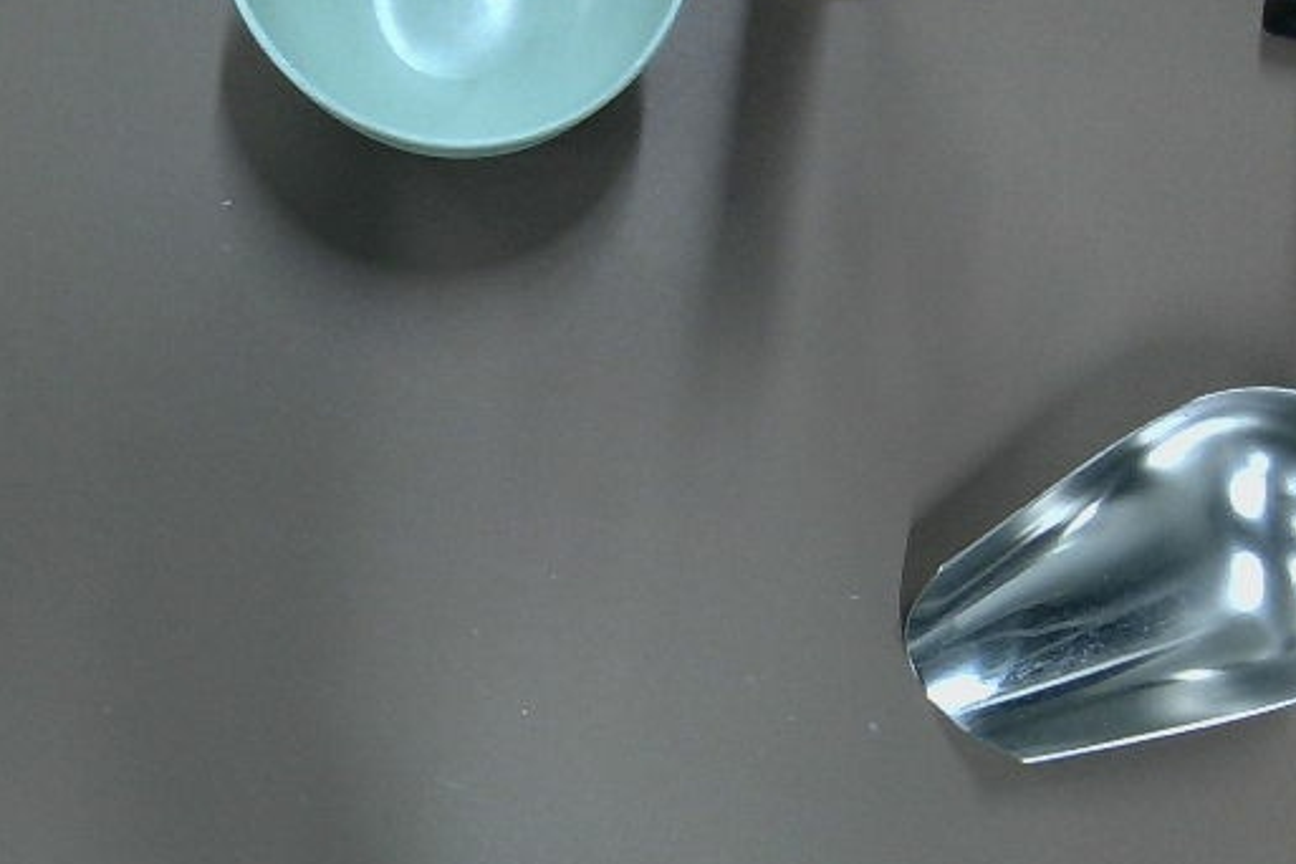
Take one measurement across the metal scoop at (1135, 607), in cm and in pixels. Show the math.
Physical size ≈ 9.1 cm
Edge pixels: (1099, 455), (1165, 732)
Size in pixels = √((1165 - 1099)² + (732 - 455)²) = 285 px
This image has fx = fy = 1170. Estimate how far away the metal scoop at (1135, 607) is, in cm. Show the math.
Distance = focal length × physical size / size in pixels = 1170 × 9.1 / 285 = 37.4 cm
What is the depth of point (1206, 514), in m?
0.367
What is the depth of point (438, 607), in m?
0.377
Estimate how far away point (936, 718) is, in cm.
38.6
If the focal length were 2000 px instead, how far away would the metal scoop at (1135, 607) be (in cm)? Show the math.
Distance = focal length × physical size / size in pixels = 2000 × 9.1 / 285 = 63.9 cm
